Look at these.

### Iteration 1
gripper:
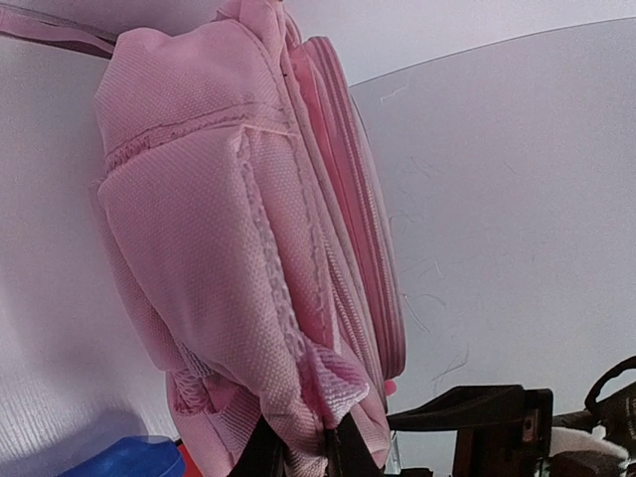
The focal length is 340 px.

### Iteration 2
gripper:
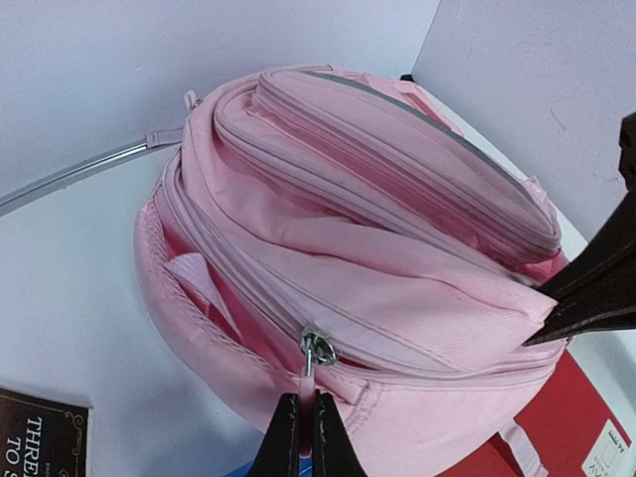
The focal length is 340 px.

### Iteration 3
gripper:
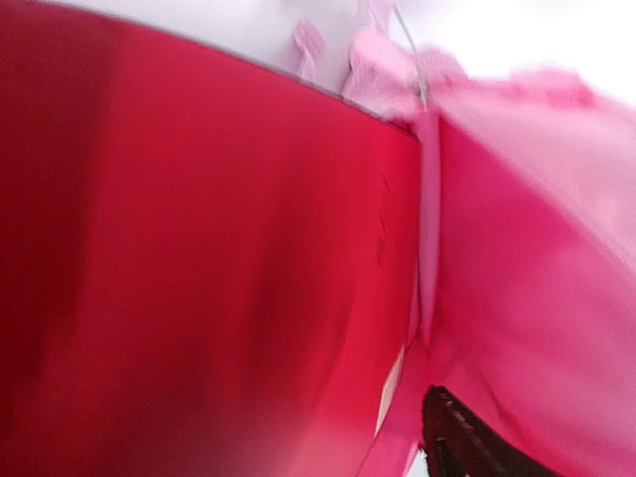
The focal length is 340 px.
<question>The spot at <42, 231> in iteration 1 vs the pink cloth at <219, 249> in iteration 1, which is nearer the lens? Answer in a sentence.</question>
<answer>It's the pink cloth at <219, 249> in iteration 1.</answer>
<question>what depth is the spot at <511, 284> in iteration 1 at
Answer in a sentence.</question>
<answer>The camera is 22.5 inches from the spot at <511, 284> in iteration 1.</answer>

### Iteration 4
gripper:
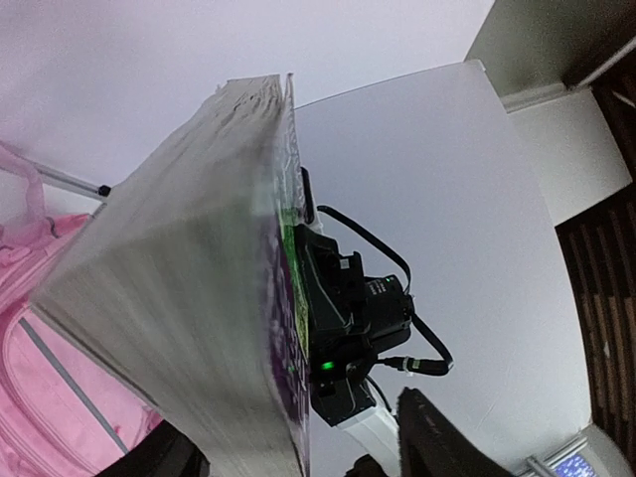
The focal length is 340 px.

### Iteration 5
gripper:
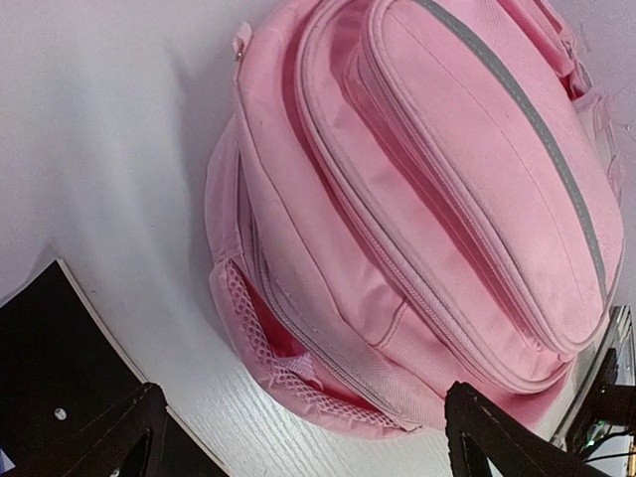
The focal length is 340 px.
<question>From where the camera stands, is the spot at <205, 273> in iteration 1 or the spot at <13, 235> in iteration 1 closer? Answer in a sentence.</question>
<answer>I'd say the spot at <205, 273> in iteration 1.</answer>
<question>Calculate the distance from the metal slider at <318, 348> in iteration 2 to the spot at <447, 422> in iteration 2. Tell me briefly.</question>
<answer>Close to 2.5 inches.</answer>
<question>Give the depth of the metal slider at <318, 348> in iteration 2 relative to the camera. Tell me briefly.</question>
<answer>3.7 inches.</answer>
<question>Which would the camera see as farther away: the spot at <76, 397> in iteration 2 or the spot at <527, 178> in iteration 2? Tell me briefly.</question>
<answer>The spot at <527, 178> in iteration 2, I'd say.</answer>
